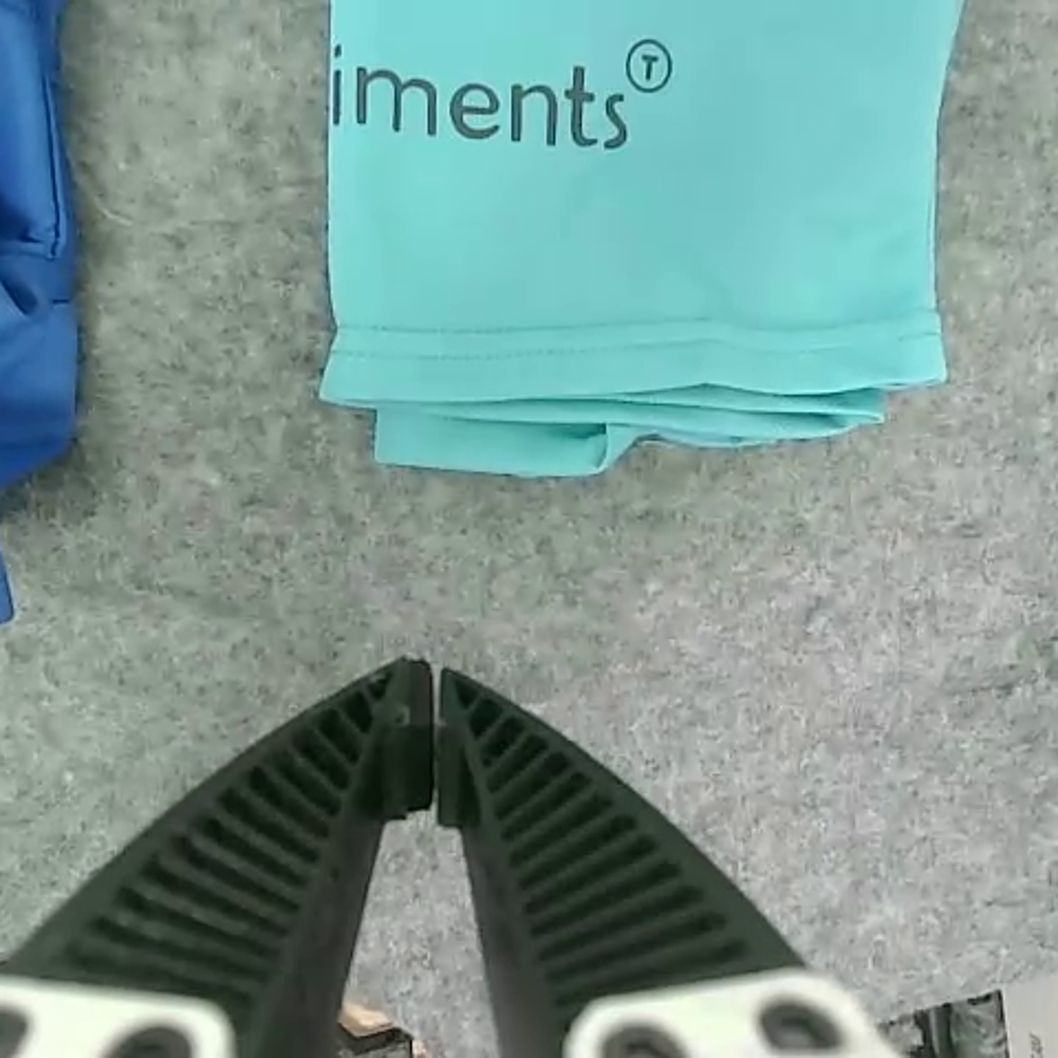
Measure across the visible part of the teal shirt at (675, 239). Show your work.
Physical size ≈ 14.8 cm
Opposite edges: (327, 239), (935, 239)
Size in the image = 935 - 327 = 608 px
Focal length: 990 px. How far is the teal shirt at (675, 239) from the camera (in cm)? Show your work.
Distance from the camera = focal length · physical size / size in the image = 990 · 14.8 / 608 = 24.1 cm
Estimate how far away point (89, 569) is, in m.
0.253
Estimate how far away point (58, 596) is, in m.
0.253
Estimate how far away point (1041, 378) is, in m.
0.282
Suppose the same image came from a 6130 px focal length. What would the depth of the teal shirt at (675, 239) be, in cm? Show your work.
Distance from the camera = focal length · physical size / size in the image = 6130 · 14.8 / 608 = 149.2 cm
